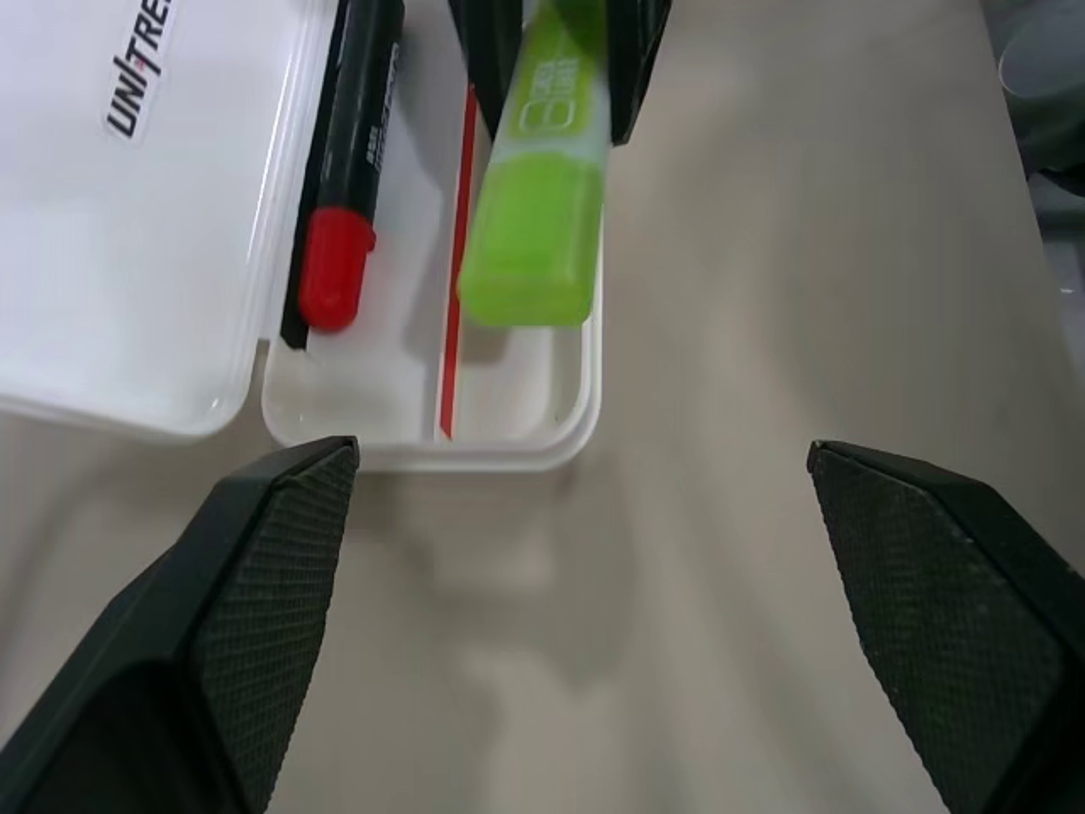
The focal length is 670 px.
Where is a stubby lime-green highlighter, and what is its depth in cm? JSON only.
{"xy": [533, 246], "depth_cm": 10.3}
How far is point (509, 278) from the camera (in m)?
0.102
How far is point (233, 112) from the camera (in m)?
0.167
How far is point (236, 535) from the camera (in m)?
0.067
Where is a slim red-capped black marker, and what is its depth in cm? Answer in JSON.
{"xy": [341, 238], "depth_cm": 16.1}
